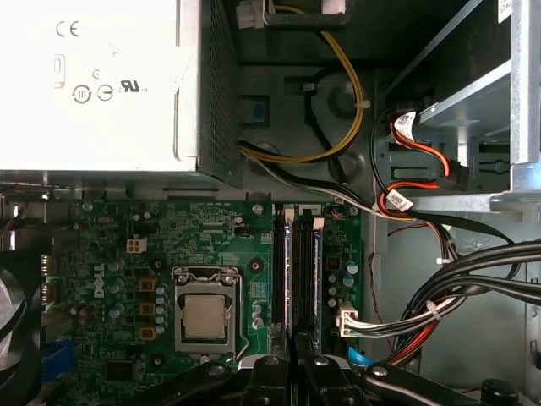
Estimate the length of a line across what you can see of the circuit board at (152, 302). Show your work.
True size ≈ 16.9 cm
Opposite edges: (52, 304), (270, 300)
Size in pixels = √((270 - 52)² + (304 - 300)²) = 218 px
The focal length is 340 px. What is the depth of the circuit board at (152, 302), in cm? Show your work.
Depth = focal length × true size / size in pixels = 340 × 16.9 / 218 = 26.4 cm
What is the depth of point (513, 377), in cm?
27.5
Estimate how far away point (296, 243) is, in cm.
24.7
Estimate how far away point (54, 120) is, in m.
0.115
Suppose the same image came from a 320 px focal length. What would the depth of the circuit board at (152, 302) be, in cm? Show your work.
Depth = focal length × true size / size in pixels = 320 × 16.9 / 218 = 24.8 cm
